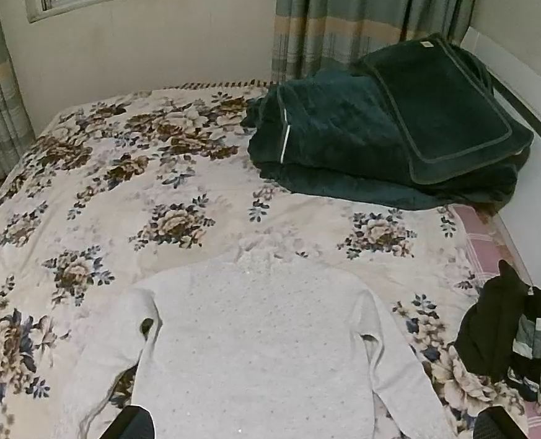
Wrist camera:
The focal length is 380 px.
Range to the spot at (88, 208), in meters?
In this image, the depth of the spot at (88, 208) is roughly 0.79 m.

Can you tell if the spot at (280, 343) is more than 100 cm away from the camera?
no

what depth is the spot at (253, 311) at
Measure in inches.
Measured from the camera, the spot at (253, 311) is 23 in away.

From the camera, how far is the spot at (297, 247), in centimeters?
Relative to the camera, the spot at (297, 247) sits at a depth of 70 cm.

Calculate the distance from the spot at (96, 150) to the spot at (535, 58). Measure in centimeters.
Between the spot at (96, 150) and the spot at (535, 58), the distance is 116 cm.

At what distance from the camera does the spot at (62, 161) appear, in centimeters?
The depth of the spot at (62, 161) is 94 cm.

